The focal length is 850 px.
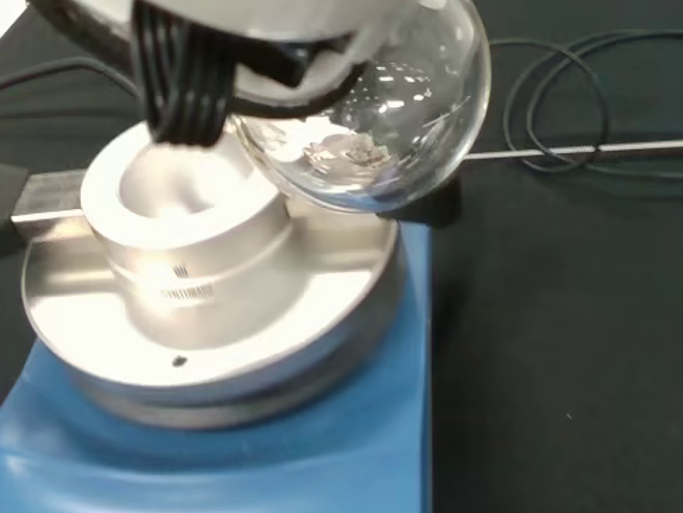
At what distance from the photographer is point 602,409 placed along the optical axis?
1.138 ft

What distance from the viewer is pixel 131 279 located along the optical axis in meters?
0.293

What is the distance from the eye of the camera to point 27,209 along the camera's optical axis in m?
0.305

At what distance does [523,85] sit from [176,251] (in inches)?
11.82

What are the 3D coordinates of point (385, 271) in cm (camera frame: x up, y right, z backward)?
(-0.5, 1.5, -29.4)

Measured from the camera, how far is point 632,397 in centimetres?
34.9

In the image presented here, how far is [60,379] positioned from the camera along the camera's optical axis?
0.319 m

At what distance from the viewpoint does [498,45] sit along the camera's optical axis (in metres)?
0.545

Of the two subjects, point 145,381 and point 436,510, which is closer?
point 145,381

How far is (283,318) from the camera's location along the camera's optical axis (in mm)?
283

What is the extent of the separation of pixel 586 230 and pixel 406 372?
0.162m

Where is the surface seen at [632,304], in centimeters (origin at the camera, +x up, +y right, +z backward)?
(-2.1, 12.8, -38.3)

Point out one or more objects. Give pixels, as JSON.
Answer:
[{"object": "glass bulb", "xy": [377, 106]}]

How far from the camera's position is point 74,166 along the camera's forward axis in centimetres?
51.8

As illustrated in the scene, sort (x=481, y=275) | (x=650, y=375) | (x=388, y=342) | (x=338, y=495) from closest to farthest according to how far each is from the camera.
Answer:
(x=338, y=495)
(x=388, y=342)
(x=650, y=375)
(x=481, y=275)

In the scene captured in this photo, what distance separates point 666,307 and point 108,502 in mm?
248

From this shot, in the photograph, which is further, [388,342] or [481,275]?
[481,275]

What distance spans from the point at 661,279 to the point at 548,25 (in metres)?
0.226
